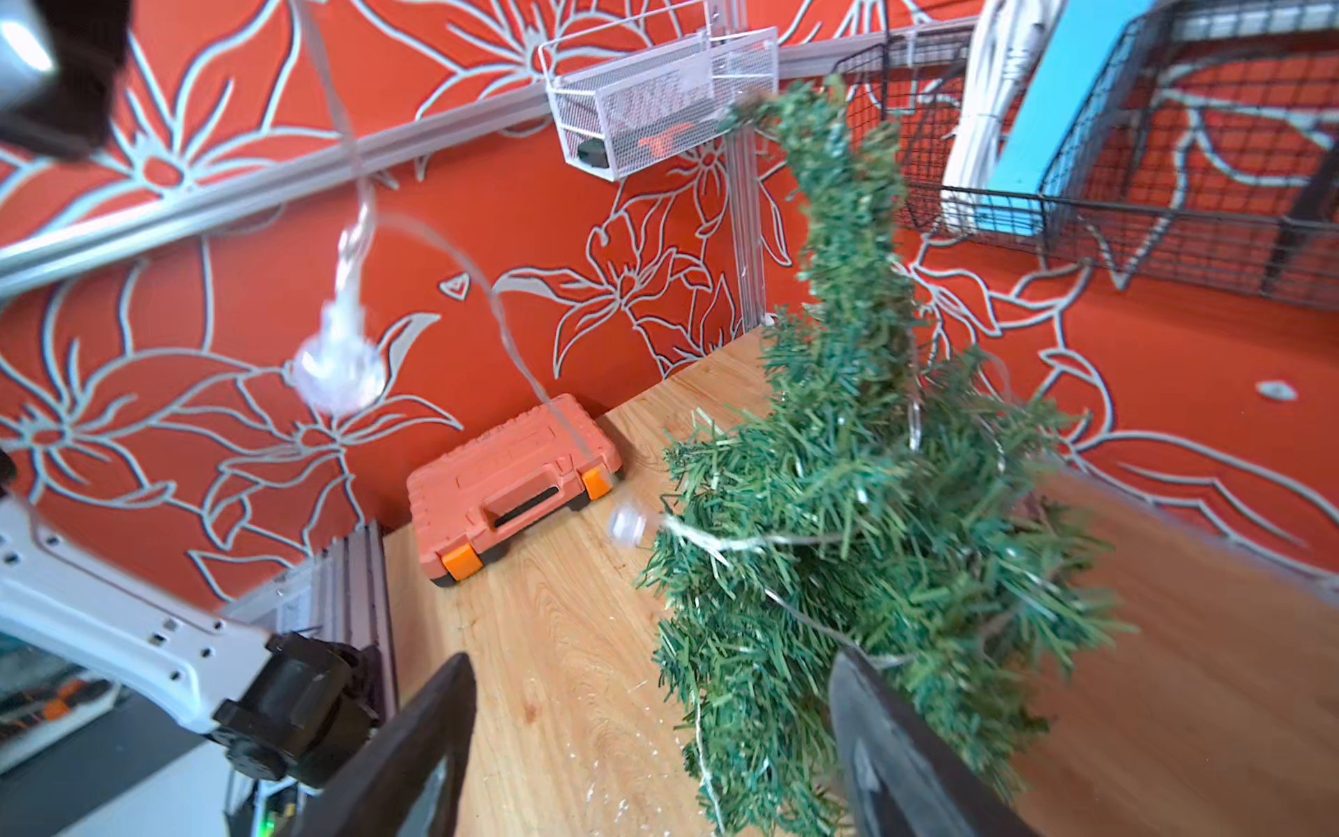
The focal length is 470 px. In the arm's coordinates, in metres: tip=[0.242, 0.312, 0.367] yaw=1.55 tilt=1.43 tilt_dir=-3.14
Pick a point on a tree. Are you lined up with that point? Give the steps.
Tree: pixel (886, 542)
Going straight down, the gripper lands: below the image
Gap right in the image ≈ 0.076 m
Gap up in the image ≈ 0.066 m
Image right, in the arm's axes = (cos(yaw), sin(yaw)) = (cos(1.55), sin(1.55)) = (0.021, 1.000)
Image up, in the arm's axes = (-sin(yaw), cos(yaw)) = (-1.000, 0.021)
Move = gap right × image right + gap up × image up = 0.076 × (0.021, 1.000) + 0.066 × (-1.000, 0.021) = (-0.064, 0.077) m
New position = tip + move = (0.242, 0.312) + (-0.064, 0.077) = (0.178, 0.389) m
Length of the move = √((-0.064)² + 0.077²) = 0.100 m
Lined up (within 0.02 m)? 0.100 ≥ 0.02, so no
